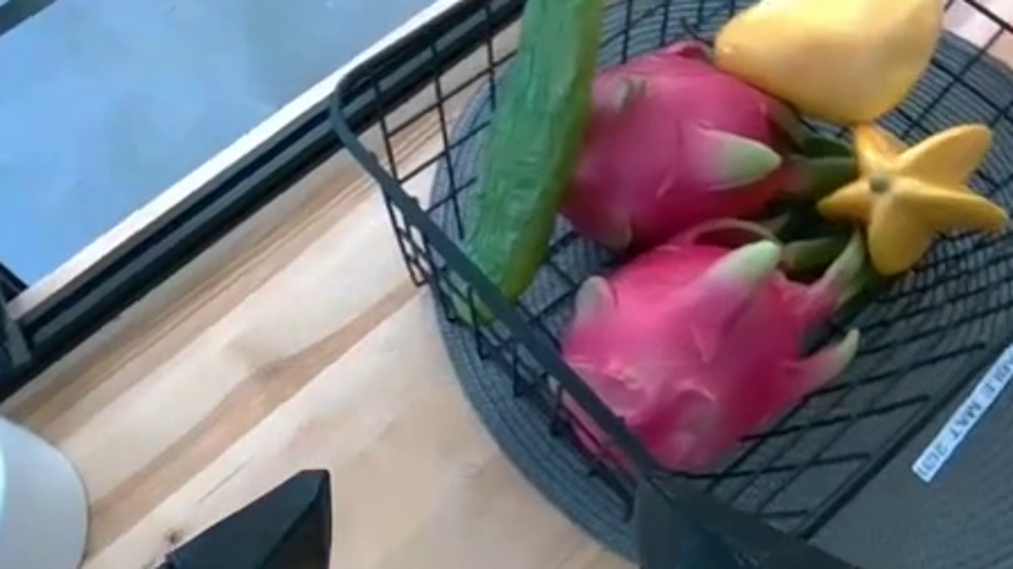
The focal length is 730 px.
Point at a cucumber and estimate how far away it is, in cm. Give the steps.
Position in the image: (544, 95)
Edge pixels: (493, 118), (582, 140)
Span in pixels = √((582 - 493)² + (140 - 118)²) = 92 px
Real span ≈ 3.8 cm
Distance from the camera = focal length · real span / span in pixels = 730 · 3.8 / 92 = 30.2 cm
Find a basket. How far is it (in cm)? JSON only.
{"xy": [939, 321], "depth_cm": 37.0}
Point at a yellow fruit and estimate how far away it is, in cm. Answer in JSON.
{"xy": [829, 46], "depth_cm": 32.1}
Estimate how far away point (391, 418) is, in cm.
36.0
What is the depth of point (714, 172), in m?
0.308
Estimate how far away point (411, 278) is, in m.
0.385
